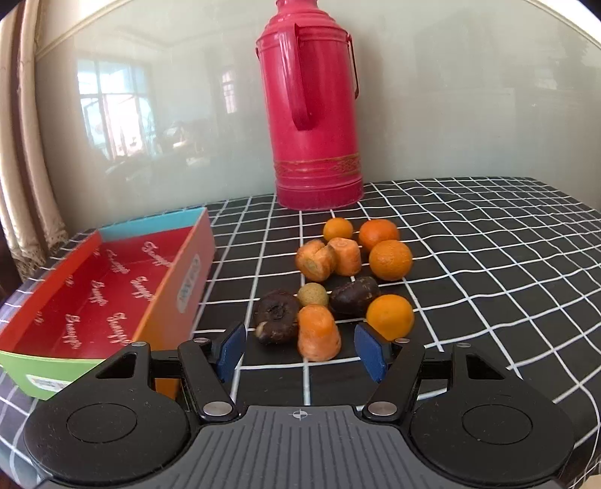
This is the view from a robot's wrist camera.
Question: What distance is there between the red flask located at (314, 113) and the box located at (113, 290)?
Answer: Roughly 33.8 cm.

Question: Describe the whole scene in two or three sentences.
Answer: A dark tabletop with a white grid pattern holds a cluster of orange and brown produce, with a tall pinkish-red flask behind it. A colourful open box with a red interior sits on the left, near a curtain. The gripper's dark arms and blue fingertips reach in from the bottom of the view.

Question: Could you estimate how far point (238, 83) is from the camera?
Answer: Roughly 44.3 cm.

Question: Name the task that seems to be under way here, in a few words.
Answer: Probably picking up or sorting produce

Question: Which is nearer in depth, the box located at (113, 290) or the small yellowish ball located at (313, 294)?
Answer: The small yellowish ball.

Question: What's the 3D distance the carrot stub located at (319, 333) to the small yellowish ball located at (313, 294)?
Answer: Roughly 4.0 cm.

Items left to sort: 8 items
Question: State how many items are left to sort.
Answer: 8 items

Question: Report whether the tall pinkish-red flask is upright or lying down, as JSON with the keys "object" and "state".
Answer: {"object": "flask", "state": "upright"}

